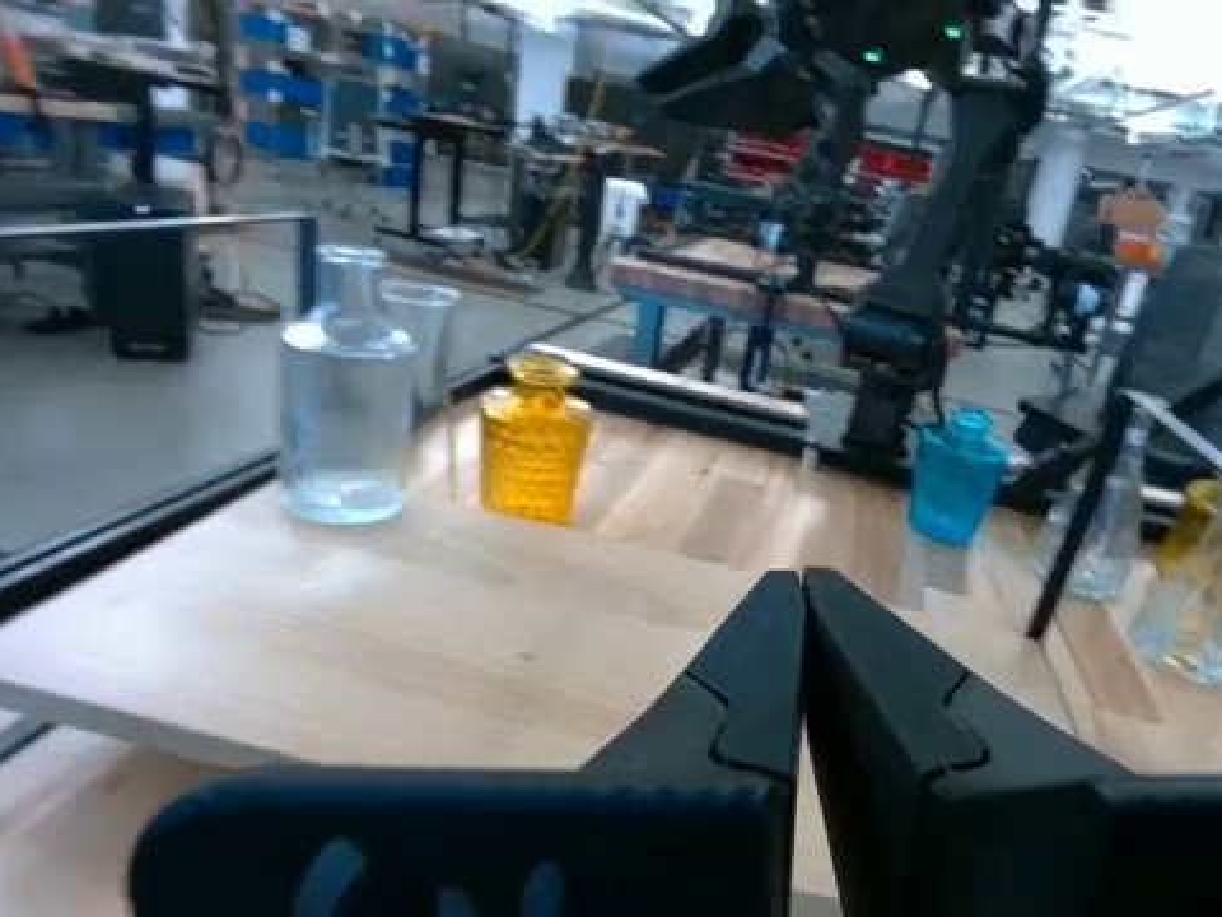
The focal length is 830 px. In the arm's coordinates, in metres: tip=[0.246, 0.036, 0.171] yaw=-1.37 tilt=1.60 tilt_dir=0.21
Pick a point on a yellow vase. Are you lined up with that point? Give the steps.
Yellow vase: at (533, 419)
Spot straight below the gripper: below the image
Offset right in the image ≈ -0.121 m
Offset up in the image ≈ 0.404 m
Image right, in the arm's axes = (cos(yaw), sin(yaw)) = (cos(-1.37), sin(-1.37)) = (0.199, -0.980)
Image up, in the arm's axes = (-sin(yaw), cos(yaw)) = (0.980, 0.199)
Move = offset right · image right + offset up · image up = -0.121 · (0.199, -0.980) + 0.404 · (0.980, 0.199) = (0.372, 0.199) m
New position = tip + move = (0.246, 0.036) + (0.372, 0.199) = (0.618, 0.235) m
Length of the move = √(0.372² + 0.199²) = 0.422 m
Lined up (within 0.02 m)? 0.422 ≥ 0.02, so no
